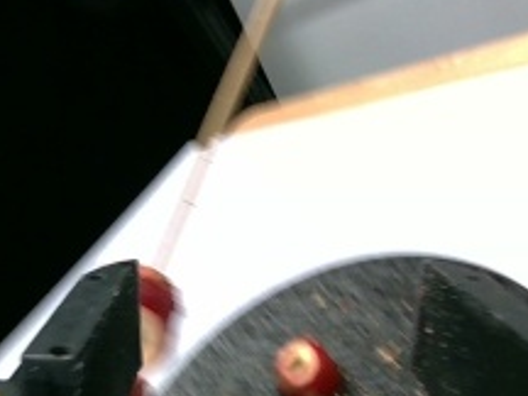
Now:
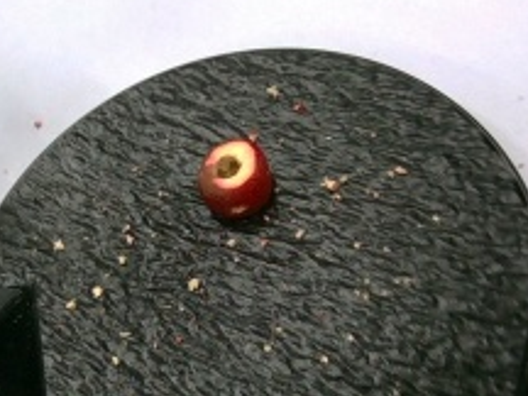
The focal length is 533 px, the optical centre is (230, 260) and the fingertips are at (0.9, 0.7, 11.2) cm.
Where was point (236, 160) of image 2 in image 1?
[302, 360]
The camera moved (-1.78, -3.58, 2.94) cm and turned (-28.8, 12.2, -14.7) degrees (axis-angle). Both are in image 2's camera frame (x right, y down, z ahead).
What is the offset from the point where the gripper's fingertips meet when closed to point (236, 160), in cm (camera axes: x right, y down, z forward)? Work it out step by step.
Match in image 1: (302, 360)
Lens distortion: small
Corrected for the turn = (302, 360) rotated by (28.8, -12.2, 14.7) degrees = (195, 88)
Shift in y = 88 − 160 = -72 px
Pixels from centre = 88 − 260 = -172 px
Depth = (focal length × move down − pixels from centre × move ahead) / shift = (533 × (-3.58) − (-172) × 2.94) / (-72) = (-1908.14 − (-505.68)) / (-72) = -1402.46 / (-72) = 19.5 cm
Right of the camera = (x − centre x) × depth / focal length = (236 − 230) × 19.5 / 533 = 0.2 cm
Down from the camera = (y − centre y) × depth / focal length = (160 − 260) × 19.5 / 533 = -3.7 cm
Offset = (right, down, depth) − fingertips = (0.2, -3.7, 19.5) − (0.9, 0.7, 11.2) = (-0.7, -4.4, 8.3) cm
Between the fingers? no
